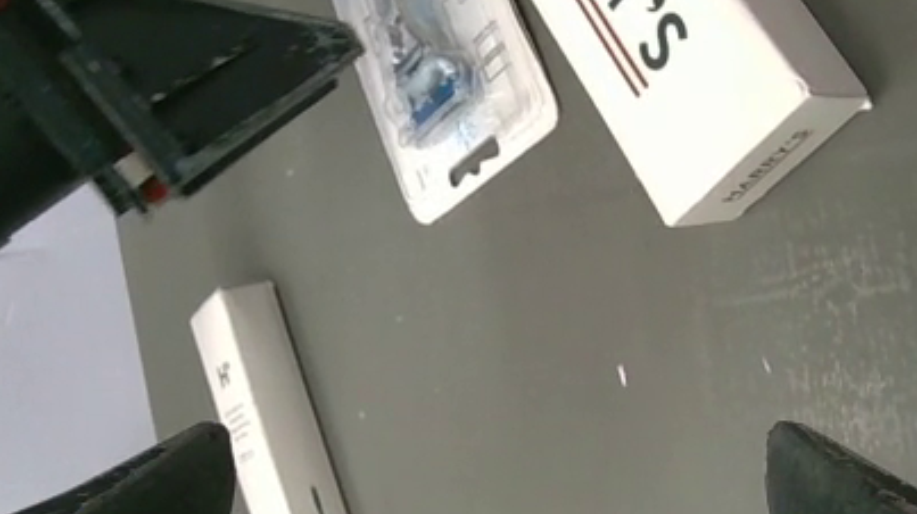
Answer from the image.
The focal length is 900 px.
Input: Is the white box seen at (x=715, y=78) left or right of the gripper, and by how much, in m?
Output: right: 0.055m
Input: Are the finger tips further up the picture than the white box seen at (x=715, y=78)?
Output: no
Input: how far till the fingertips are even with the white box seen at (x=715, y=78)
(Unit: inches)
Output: roughly 4.6in
